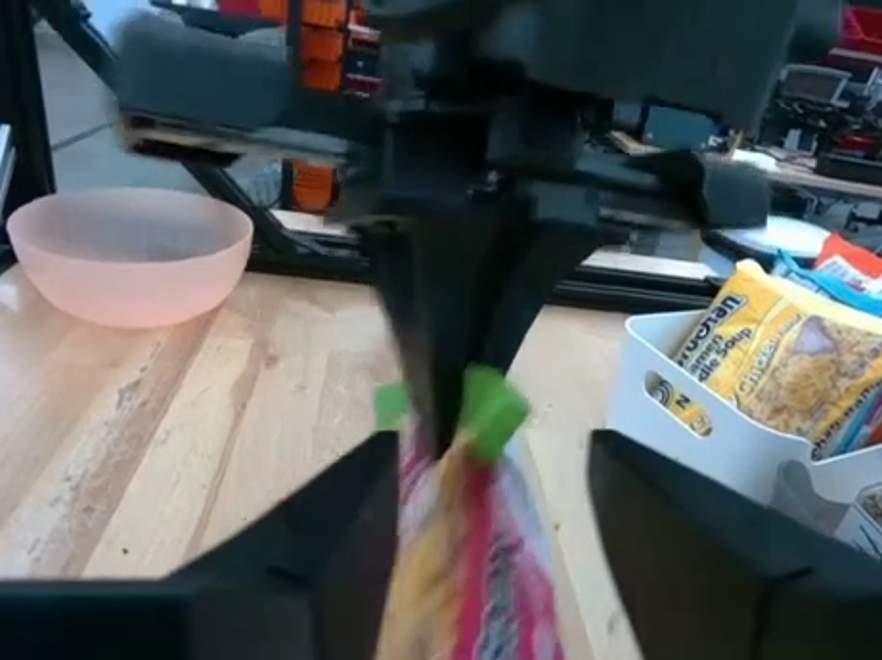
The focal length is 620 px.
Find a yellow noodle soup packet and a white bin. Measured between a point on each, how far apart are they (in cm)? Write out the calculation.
Yellow noodle soup packet: at (794, 354), depth ≈ 38.3 cm
White bin: at (739, 456), depth ≈ 33.7 cm
Offset across the image ≈ 8.0 cm
Depth offset = 38.3 − 33.7 = 4.6 cm
Straight-line distance = √(offset across the image² + depth offset²) = √(8.0² + 4.6²) = 9.2 cm
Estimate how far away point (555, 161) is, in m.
0.143
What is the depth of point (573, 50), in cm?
11.8
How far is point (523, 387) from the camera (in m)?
0.485
